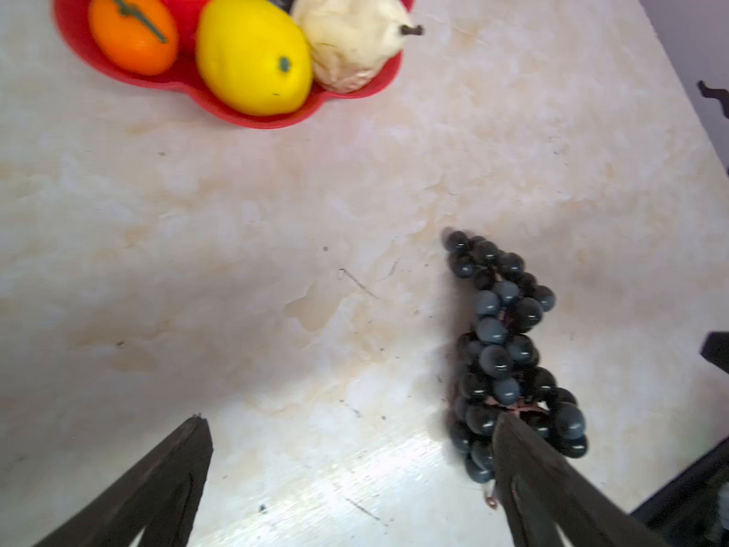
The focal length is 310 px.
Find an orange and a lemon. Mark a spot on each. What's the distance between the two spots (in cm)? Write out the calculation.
Orange: pixel (135, 48), depth ≈ 17.4 cm
Lemon: pixel (254, 50), depth ≈ 16.7 cm
Offset in the image plane ≈ 7.0 cm
Depth offset = 17.4 − 16.7 = 0.7 cm
Straight-line distance = √(offset in the image plane² + depth offset²) = √(7.0² + 0.7²) = 7.0 cm
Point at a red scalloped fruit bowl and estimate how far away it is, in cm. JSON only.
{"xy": [71, 29], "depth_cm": 16.7}
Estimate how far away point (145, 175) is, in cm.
20.7
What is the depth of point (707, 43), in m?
0.424
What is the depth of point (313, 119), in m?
0.250
